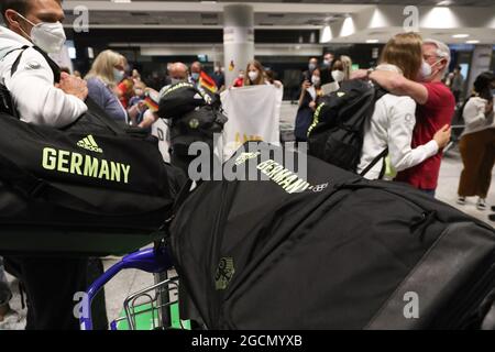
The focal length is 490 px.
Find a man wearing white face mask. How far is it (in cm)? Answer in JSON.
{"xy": [426, 110], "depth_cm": 281.3}
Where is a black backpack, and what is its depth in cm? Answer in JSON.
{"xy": [343, 124], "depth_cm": 276.4}
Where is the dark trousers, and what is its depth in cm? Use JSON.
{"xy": [50, 289], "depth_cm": 215.3}
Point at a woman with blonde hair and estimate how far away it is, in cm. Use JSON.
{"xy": [397, 114], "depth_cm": 264.8}
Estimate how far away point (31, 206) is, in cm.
180.7
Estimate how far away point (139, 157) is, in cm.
194.4
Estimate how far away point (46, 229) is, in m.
1.86
